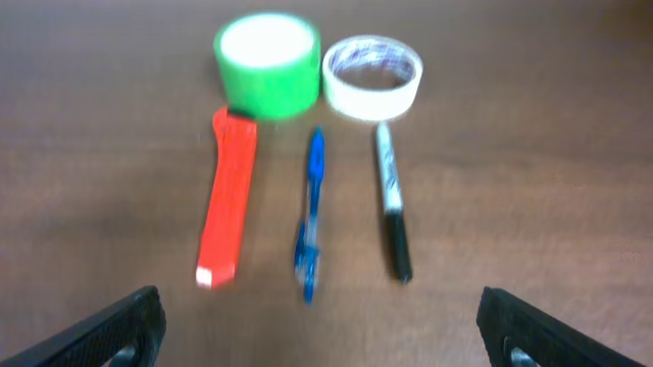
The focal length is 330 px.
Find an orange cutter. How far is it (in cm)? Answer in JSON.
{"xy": [235, 127], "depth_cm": 26.5}
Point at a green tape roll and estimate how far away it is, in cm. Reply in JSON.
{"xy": [266, 45], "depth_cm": 31.1}
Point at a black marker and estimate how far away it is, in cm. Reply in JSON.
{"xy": [393, 204], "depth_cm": 22.8}
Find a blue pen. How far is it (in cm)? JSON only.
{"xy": [307, 250], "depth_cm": 21.1}
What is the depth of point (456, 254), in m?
0.218
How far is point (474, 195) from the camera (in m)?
0.248
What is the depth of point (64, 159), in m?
0.262
